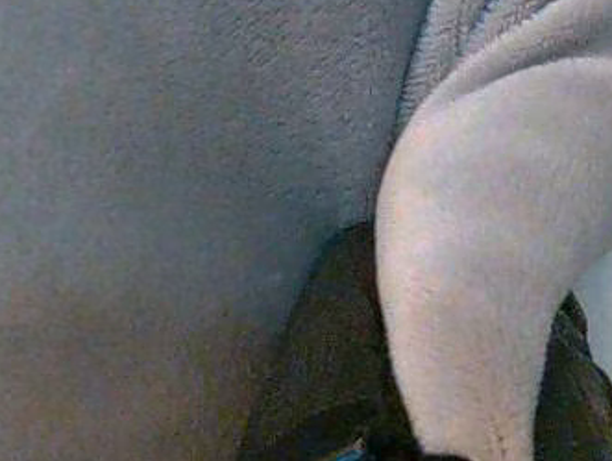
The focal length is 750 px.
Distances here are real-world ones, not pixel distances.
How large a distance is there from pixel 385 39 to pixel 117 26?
3.0cm

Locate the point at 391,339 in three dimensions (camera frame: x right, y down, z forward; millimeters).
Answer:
(7, 9, 64)

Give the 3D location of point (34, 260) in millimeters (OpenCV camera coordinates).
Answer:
(-27, 3, 77)

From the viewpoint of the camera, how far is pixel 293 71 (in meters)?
0.086

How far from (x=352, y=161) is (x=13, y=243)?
3.7 cm

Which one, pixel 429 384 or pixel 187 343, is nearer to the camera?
pixel 429 384

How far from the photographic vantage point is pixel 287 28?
0.278 ft

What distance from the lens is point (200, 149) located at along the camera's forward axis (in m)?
0.085

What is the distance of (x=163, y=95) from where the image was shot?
83mm

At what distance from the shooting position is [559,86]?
78 millimetres

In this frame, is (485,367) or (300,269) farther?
(300,269)

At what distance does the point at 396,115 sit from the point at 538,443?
0.042 m

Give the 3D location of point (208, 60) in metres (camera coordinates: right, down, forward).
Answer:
(-0.011, -0.019, 0.084)

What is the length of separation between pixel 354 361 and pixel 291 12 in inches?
1.63

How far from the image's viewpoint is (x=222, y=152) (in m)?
0.086

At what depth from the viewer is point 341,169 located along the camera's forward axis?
8.8 centimetres

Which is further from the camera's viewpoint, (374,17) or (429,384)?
(374,17)

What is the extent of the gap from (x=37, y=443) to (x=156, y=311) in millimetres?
17

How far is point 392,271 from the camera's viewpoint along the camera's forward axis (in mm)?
67

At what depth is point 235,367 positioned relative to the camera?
0.085m
